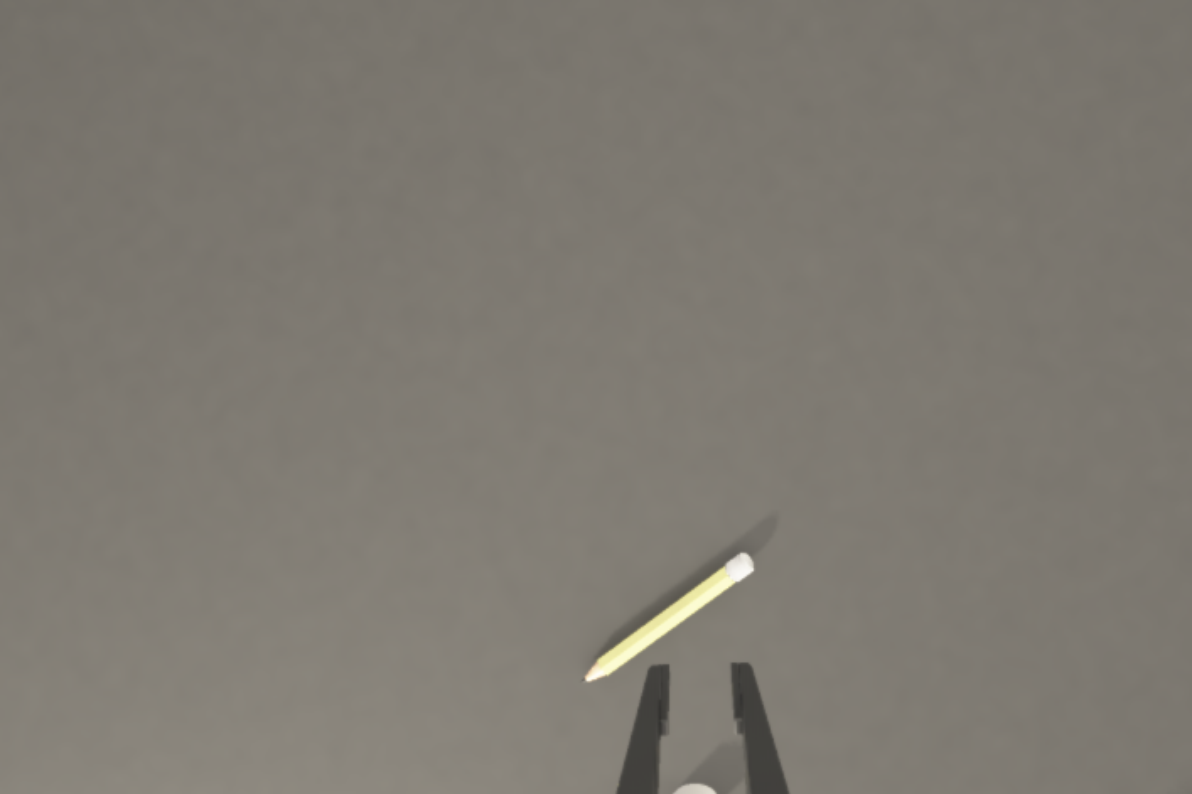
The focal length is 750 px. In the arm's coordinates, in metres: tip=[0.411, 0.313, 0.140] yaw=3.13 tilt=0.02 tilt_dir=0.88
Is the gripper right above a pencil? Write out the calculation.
Pencil: at (673, 616)
Spot straight below the gripper: (699, 390)
Error right in the picture ≈ -0.013 m
Error up in the picture ≈ -0.109 m
Picture right, in the arm's axes = (cos(yaw), sin(yaw)) = (cos(3.13), sin(3.13)) = (-1.000, 0.012)
Picture up, in the arm's axes = (-sin(yaw), cos(yaw)) = (-0.012, -1.000)
Move = error right * picture right + error up * picture up = -0.013 * (-1.000, 0.012) + (-0.109) * (-0.012, -1.000) = (0.014, 0.109) m
Target = tip + move = (0.411, 0.313) + (0.014, 0.109) = (0.425, 0.422) m
Length of the move = sqrt(0.014^2 + 0.109^2) = 0.110 m
Lined up (within 0.02 m)? 0.110 >= 0.02, so no
